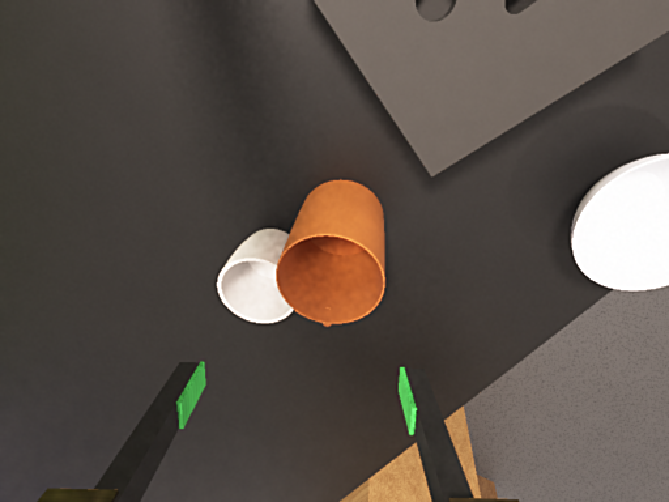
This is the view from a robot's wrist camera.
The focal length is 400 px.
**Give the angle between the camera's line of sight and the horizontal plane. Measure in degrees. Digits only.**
58

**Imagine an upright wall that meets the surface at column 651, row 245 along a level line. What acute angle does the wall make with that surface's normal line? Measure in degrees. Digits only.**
51

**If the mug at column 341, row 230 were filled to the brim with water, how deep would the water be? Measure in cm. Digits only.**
11

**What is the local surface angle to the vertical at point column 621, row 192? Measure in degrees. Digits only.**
90

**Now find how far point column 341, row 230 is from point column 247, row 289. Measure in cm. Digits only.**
18

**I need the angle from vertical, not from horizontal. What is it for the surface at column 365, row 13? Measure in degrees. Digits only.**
90

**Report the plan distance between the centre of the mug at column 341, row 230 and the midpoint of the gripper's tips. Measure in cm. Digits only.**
7

